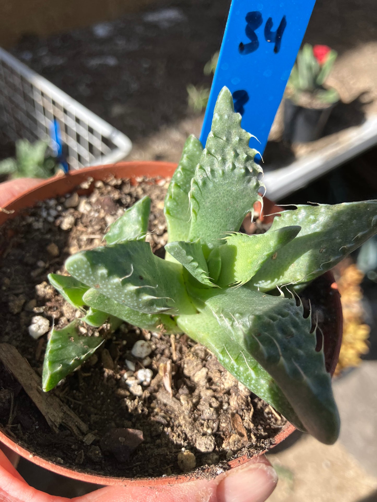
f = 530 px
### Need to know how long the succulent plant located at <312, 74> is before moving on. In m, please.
0.108 metres

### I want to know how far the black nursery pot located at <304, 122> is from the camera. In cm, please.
91.0 centimetres

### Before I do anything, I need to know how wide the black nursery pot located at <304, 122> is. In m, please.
0.081 metres

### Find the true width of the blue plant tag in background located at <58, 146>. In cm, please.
1.5 centimetres

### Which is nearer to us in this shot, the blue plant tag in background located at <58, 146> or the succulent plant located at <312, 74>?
The blue plant tag in background

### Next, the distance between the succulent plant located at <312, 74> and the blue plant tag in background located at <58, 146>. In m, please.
0.543 metres

